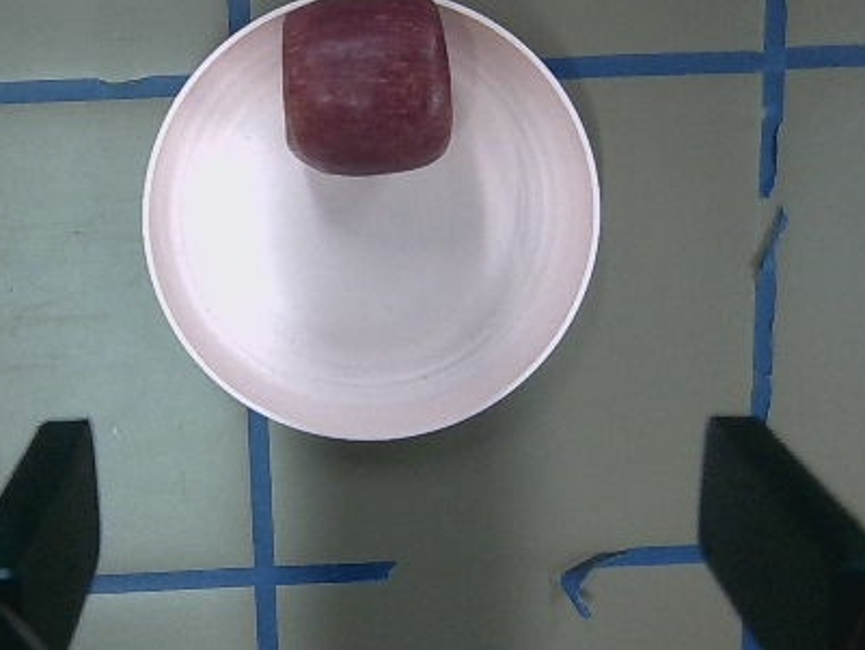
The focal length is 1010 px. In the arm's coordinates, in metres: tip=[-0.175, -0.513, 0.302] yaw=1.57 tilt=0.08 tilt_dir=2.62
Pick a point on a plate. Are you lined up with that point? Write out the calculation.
Plate: pixel (372, 325)
Where the gripper would land: (337, 198)
Offset right in the image ≈ 0.015 m
Offset up in the image ≈ -0.059 m
Image right, in the arm's axes = (cos(yaw), sin(yaw)) = (cos(1.57), sin(1.57)) = (0.001, 1.000)
Image up, in the arm's axes = (-sin(yaw), cos(yaw)) = (-1.000, 0.001)
Move = offset right × image right + offset up × image up = 0.015 × (0.001, 1.000) + (-0.059) × (-1.000, 0.001) = (0.059, 0.015) m
New position = tip + move = (-0.175, -0.513) + (0.059, 0.015) = (-0.116, -0.498) m
Length of the move = √(0.059² + 0.015²) = 0.061 m
Lined up (within 0.02 m)? 0.061 ≥ 0.02, so no
